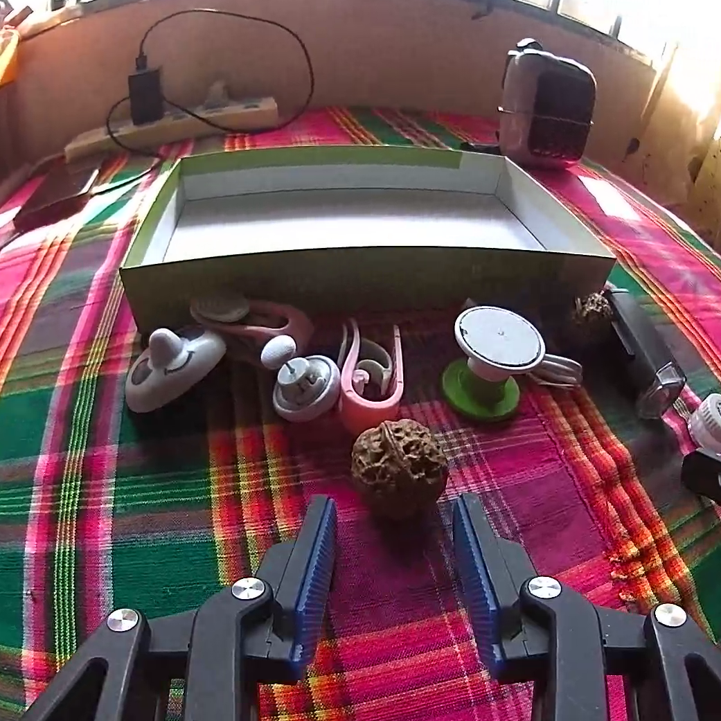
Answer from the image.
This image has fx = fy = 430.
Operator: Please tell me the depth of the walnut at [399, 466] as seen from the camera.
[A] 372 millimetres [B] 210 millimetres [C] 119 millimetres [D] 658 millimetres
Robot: C
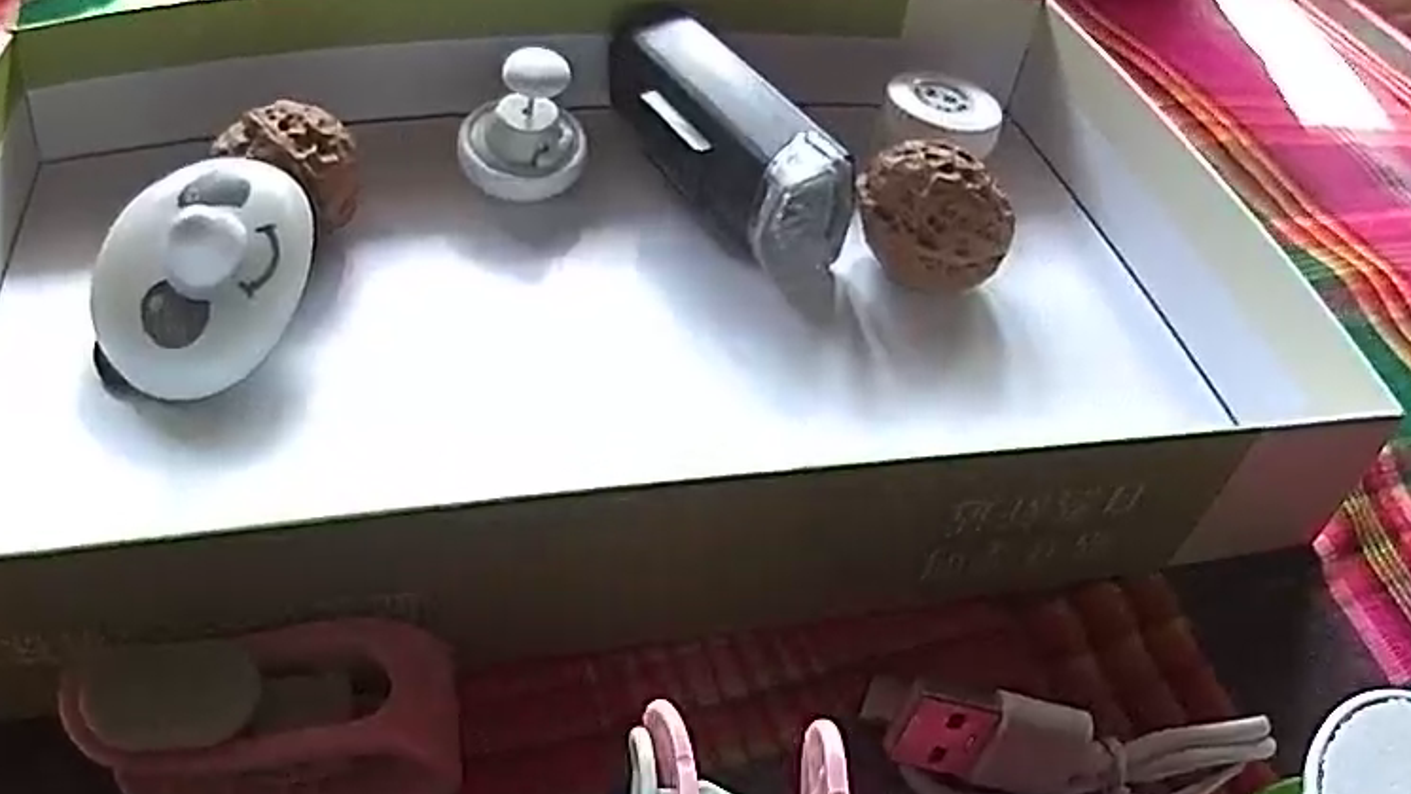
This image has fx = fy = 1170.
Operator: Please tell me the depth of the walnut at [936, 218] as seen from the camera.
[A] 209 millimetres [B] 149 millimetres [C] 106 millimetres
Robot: A
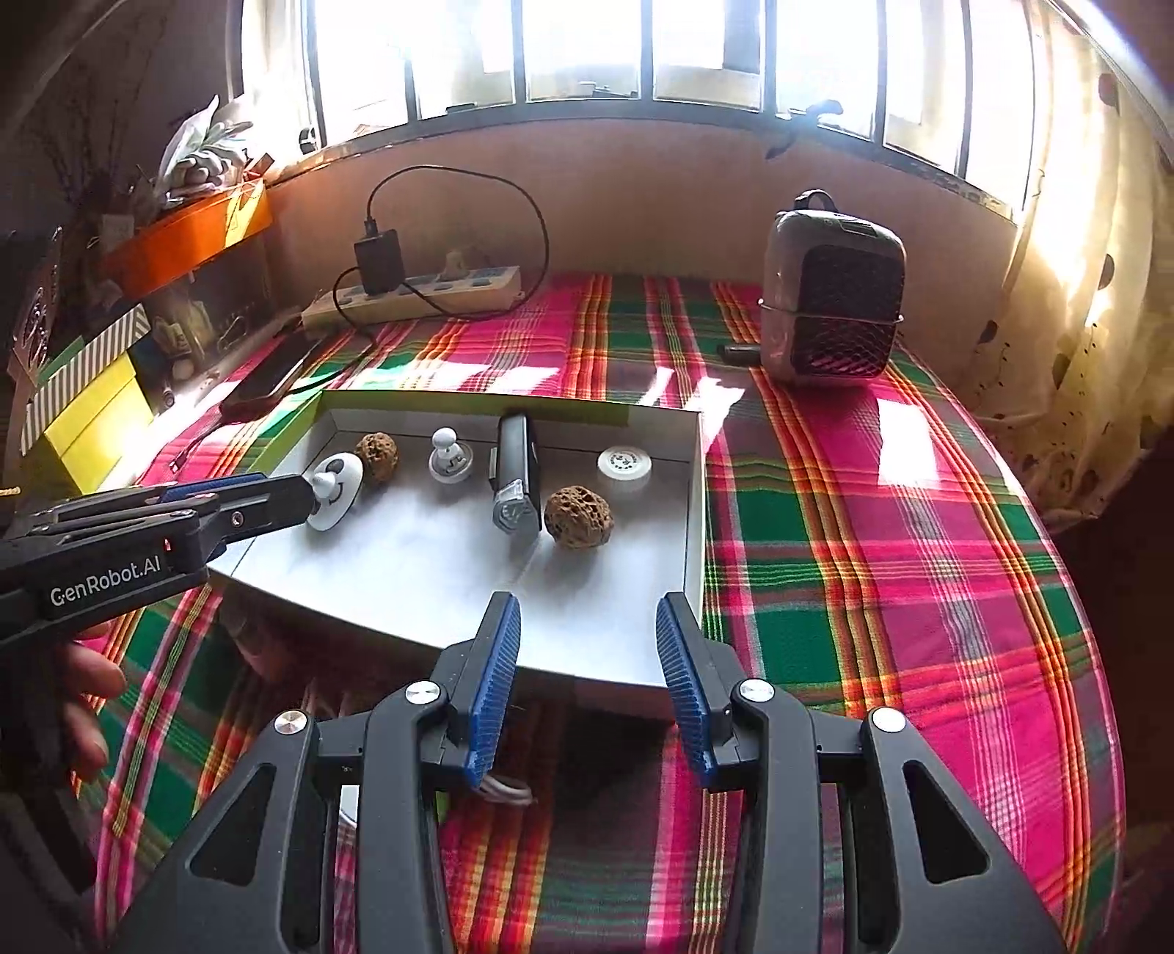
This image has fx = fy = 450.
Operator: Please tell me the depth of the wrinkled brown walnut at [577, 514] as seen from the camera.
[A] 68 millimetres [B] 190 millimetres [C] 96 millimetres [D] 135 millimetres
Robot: B
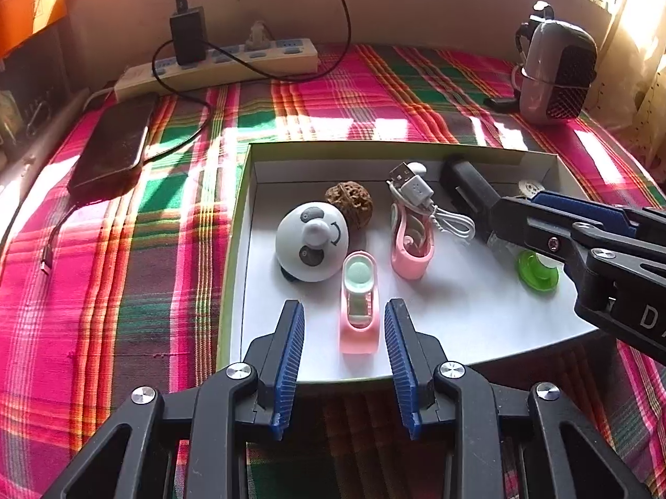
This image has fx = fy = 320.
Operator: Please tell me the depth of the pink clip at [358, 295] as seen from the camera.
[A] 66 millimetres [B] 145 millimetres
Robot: B
